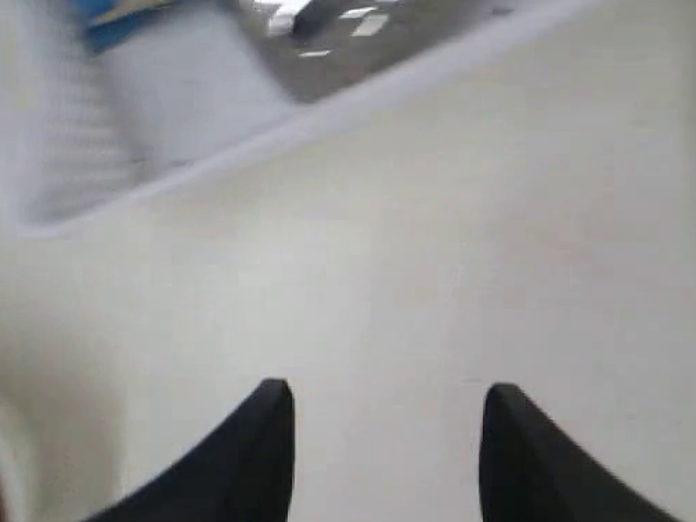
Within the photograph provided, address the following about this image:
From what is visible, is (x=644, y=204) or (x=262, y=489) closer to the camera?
(x=262, y=489)

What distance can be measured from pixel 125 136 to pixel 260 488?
229mm

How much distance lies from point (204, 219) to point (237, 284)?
31 mm

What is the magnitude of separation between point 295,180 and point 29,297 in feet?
0.413

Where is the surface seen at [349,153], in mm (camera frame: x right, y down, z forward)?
(1, -44, 280)

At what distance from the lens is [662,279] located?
0.272m

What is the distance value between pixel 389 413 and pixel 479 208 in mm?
94

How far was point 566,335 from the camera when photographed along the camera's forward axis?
0.278 m

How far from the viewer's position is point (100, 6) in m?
0.253

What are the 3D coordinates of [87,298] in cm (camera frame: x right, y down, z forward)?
(-11.1, 1.6, 29.8)

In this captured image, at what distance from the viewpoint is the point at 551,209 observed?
10.78 inches

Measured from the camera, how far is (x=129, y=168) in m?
0.291

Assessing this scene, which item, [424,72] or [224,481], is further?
[424,72]

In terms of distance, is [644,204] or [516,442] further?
[644,204]

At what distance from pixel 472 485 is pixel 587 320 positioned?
85mm

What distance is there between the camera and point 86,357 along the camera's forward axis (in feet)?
0.984

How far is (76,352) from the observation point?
0.300 m

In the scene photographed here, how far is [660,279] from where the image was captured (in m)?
0.272

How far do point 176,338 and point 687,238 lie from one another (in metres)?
0.214

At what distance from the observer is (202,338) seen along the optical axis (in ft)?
0.965

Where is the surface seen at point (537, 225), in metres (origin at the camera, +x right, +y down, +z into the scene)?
(0.077, -0.015, 0.275)
